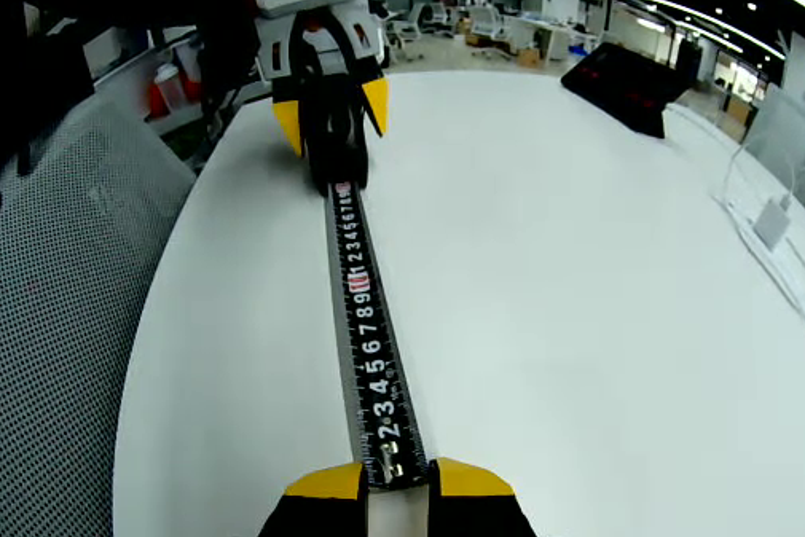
estimated width of the black tape measure: 2.7 centimeters.
the black tape measure depth (from camera): 12.1 centimeters.
